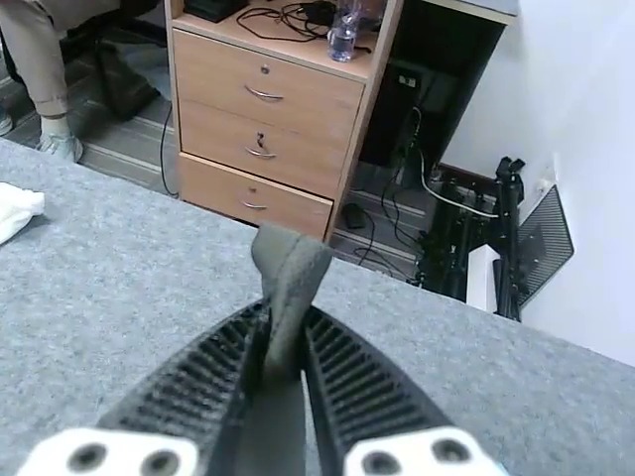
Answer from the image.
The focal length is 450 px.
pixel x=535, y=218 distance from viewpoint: 110.7 cm
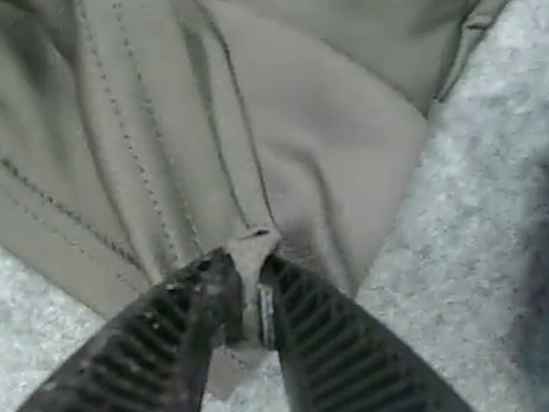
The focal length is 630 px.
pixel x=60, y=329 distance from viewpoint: 17.3 cm
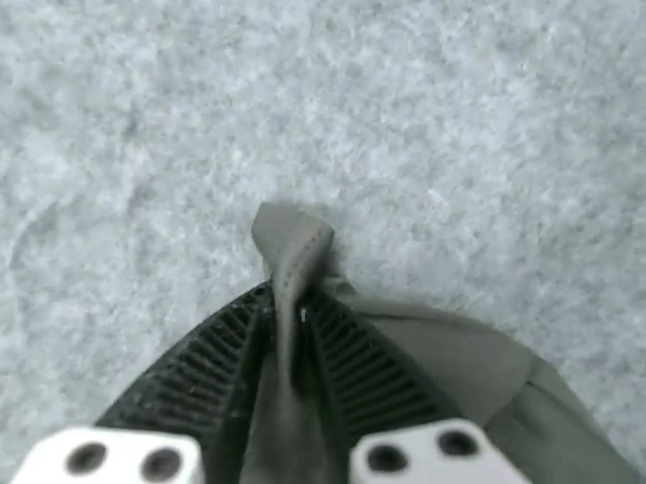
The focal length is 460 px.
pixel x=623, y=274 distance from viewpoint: 12.0 cm
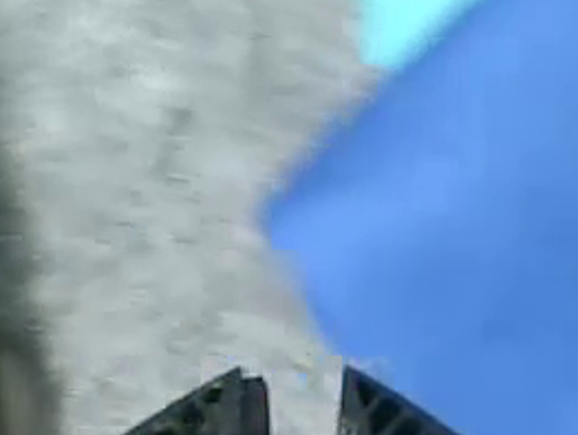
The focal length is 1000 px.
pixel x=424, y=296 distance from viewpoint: 18.8 cm
